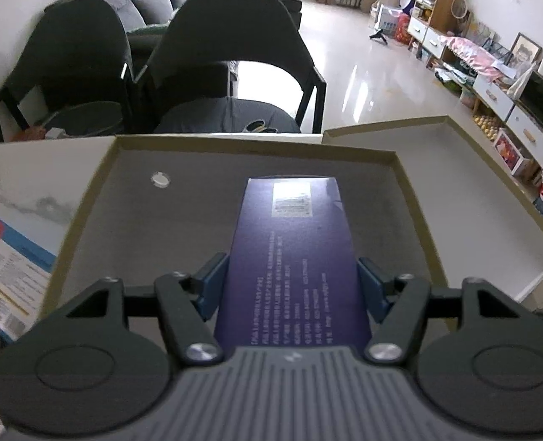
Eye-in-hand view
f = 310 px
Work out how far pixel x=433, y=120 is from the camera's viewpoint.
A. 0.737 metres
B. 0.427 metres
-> B
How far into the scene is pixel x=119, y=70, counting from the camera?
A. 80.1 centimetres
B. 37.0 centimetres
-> A
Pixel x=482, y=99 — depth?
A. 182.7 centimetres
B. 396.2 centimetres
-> A
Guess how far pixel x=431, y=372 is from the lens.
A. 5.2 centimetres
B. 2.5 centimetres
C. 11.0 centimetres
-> A
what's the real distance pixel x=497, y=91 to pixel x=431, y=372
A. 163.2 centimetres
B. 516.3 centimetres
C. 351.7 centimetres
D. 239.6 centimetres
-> D
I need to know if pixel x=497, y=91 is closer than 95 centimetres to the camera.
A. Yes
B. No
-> B
